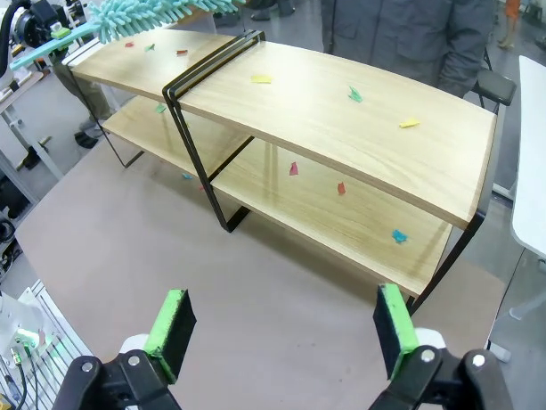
Compare the depth of the surface at <391, 138> and the surface at <3, 158>; which is closer to the camera? The surface at <391, 138>
distance the surface at <3, 158> and the surface at <277, 315>
I need it in centimeters. Roughly 223.0 cm
Does the surface at <463, 219> or the surface at <277, 315> sit farther from the camera? The surface at <277, 315>
Which sits in front relative to the camera, the surface at <369, 224> or the surface at <485, 256>? The surface at <369, 224>
How far is the surface at <232, 62> from me, looking through this camera (centimeters)? Roughly 46.9 cm
Calculate the distance from the surface at <463, 219> to the surface at <369, 224>. I need it in centimeters. Roughly 21.6 cm
how far is the surface at <391, 138> from the surface at <485, 256> in real life
I need it in centimeters. Roughly 151.4 cm
